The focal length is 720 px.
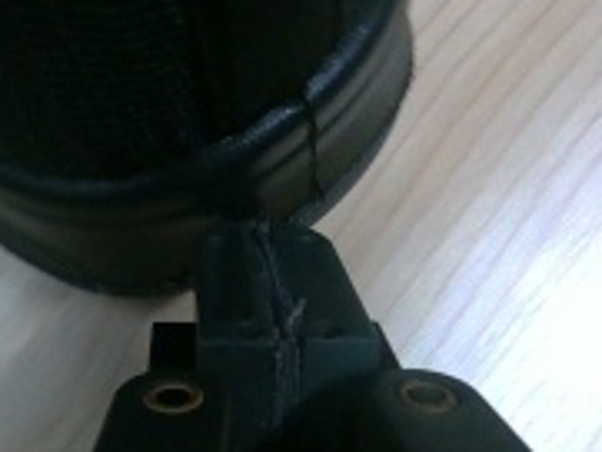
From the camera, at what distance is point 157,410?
0.07 m

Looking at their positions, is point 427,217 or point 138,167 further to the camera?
point 427,217

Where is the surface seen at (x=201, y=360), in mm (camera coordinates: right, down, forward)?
(-11, 15, 80)

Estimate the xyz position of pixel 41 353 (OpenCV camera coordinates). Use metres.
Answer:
(-0.049, 0.024, 0.131)

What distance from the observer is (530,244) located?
0.15 m

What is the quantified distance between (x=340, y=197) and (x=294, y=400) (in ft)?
0.21

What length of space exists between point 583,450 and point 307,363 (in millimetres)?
80

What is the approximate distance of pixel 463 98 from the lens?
15.1 cm

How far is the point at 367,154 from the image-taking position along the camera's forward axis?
14.0 centimetres

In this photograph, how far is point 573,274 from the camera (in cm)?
14.5

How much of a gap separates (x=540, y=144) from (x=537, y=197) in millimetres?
11

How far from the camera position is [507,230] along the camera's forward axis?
14.6 cm

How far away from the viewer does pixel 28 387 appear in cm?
12.9

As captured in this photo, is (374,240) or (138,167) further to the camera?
(374,240)

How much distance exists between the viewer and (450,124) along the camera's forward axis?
14.9 cm

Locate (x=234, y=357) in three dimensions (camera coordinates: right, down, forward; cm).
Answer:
(-0.8, 1.5, 8.0)

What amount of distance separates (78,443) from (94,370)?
14 mm

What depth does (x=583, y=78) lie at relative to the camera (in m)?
0.15

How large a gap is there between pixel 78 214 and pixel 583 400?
0.323 ft

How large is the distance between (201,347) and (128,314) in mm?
59
